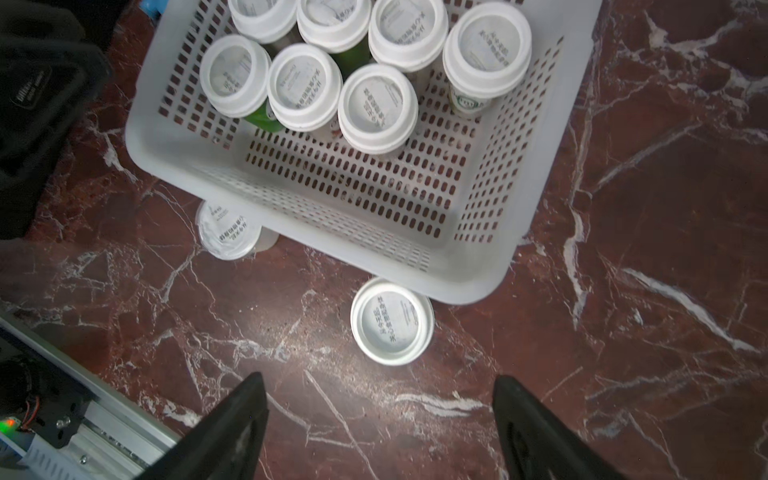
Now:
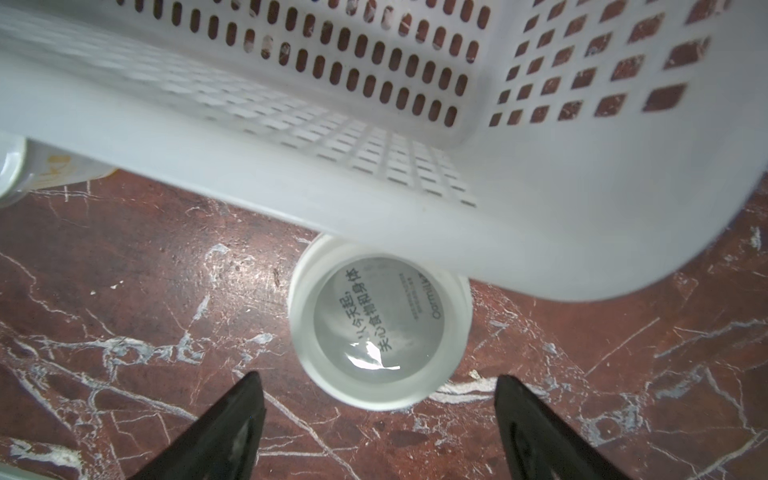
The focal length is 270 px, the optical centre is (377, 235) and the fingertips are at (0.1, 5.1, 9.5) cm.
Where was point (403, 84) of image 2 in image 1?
[413, 216]
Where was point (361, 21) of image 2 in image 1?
[394, 189]
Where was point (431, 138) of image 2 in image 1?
[427, 242]
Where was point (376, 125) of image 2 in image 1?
[398, 235]
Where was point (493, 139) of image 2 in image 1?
[453, 245]
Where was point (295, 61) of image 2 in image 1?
[363, 204]
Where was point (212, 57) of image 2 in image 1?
[326, 201]
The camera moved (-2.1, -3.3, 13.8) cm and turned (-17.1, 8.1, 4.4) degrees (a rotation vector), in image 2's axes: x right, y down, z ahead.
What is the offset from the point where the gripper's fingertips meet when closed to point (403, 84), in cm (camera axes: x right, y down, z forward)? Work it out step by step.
In image 1: (413, 216)
Lens distortion: small, but non-square pixels can throw off triangulation
Depth by eye ≈ 14.7 cm
Right of the camera ≈ 1.4 cm
Down from the camera ≈ -7.7 cm
From the fingertips = (right, down, depth) − fingertips = (1.4, -7.7, 14.7) − (0.1, 5.1, 9.5) = (1.3, -12.8, 5.2) cm
Between the fingers? no
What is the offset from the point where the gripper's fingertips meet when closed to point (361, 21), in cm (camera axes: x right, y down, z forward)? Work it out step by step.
In image 1: (394, 189)
Lens distortion: small, but non-square pixels can throw off triangulation
Depth by eye ≈ 14.1 cm
Right of the camera ≈ -0.8 cm
Down from the camera ≈ -10.5 cm
From the fingertips = (right, down, depth) − fingertips = (-0.8, -10.5, 14.1) − (0.1, 5.1, 9.5) = (-0.9, -15.6, 4.6) cm
Between the fingers? no
